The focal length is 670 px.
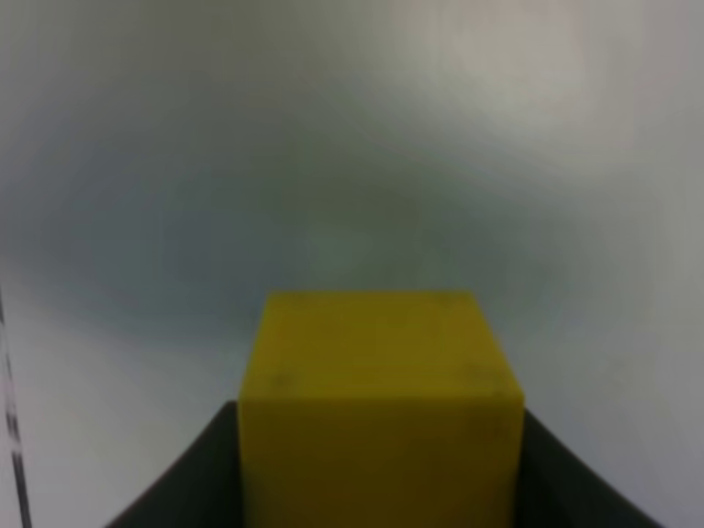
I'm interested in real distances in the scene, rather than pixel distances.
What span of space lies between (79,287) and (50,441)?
6.3 centimetres

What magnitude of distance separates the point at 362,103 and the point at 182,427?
4.93 inches

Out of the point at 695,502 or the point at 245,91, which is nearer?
the point at 245,91

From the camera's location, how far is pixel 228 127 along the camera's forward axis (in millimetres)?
186

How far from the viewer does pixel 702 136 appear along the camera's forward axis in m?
0.183

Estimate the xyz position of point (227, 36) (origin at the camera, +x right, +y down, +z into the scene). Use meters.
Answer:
(-0.032, -0.058, 0.176)

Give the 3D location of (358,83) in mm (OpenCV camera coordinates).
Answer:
(2, -48, 180)

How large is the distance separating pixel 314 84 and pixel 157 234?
0.213 feet

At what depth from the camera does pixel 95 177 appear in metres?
0.193

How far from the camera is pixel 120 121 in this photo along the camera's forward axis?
0.186 metres

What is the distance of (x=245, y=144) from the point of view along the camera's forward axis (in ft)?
0.615

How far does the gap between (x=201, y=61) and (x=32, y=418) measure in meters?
0.136

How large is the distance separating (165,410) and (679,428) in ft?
0.557

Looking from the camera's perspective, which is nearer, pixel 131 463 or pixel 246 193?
pixel 246 193

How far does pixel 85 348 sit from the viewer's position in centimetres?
21.7

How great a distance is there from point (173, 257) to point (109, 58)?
59 millimetres

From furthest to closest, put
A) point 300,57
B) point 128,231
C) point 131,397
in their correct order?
point 131,397 → point 128,231 → point 300,57

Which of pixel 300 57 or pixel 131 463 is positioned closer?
pixel 300 57

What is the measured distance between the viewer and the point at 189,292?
0.681 feet

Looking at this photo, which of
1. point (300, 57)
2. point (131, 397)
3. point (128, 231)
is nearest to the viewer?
point (300, 57)

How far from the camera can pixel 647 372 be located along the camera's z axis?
0.213 metres

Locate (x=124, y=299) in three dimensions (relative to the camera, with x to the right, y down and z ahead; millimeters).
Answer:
(-70, 12, 210)

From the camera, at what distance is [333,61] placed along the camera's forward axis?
17.8 centimetres
